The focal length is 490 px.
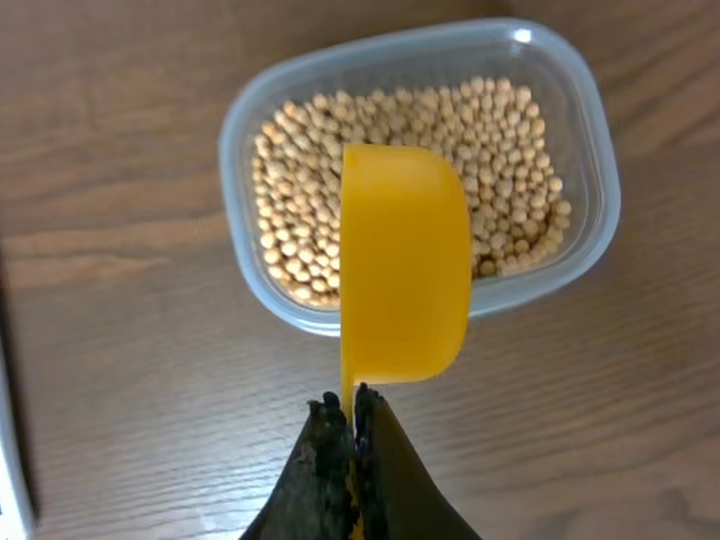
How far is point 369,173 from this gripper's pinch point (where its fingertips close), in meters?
0.058

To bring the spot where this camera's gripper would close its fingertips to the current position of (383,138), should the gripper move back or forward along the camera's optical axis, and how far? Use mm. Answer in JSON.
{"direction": "forward", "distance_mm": 126}

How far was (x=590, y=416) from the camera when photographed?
27.2 cm

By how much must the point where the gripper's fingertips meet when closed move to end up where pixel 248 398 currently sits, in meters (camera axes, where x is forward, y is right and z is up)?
(0.172, -0.057, -0.037)

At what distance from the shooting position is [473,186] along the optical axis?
224mm

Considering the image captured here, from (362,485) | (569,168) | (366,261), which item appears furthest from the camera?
(569,168)

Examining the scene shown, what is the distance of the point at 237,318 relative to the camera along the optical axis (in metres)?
0.269

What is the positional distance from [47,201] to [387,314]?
0.255 m

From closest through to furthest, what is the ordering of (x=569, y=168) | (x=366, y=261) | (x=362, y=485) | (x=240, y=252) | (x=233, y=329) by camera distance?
1. (x=362, y=485)
2. (x=366, y=261)
3. (x=240, y=252)
4. (x=569, y=168)
5. (x=233, y=329)

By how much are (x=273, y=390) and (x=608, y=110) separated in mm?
246

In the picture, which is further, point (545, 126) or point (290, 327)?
point (290, 327)

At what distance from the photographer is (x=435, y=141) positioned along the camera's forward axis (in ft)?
0.748

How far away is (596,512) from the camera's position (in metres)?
0.270

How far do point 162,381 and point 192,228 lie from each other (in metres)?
0.087

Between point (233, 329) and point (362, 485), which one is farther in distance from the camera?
point (233, 329)

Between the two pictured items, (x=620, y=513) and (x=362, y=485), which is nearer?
(x=362, y=485)

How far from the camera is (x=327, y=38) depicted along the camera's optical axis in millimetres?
278

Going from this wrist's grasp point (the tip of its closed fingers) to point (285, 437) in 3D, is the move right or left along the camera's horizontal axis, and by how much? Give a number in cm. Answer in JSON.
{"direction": "left", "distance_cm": 3.6}

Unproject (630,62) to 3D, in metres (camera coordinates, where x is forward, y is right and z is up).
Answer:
(0.283, 0.154, 0.119)

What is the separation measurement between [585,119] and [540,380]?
140 mm

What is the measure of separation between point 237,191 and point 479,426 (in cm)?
18.0

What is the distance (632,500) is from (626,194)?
16.8cm

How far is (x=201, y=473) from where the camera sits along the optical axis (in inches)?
10.41

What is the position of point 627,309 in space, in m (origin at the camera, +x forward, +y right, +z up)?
(0.276, 0.148, -0.022)

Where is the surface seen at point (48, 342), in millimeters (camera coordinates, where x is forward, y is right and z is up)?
(265, -176, -41)

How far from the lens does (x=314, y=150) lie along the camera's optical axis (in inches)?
8.59

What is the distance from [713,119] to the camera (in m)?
0.282
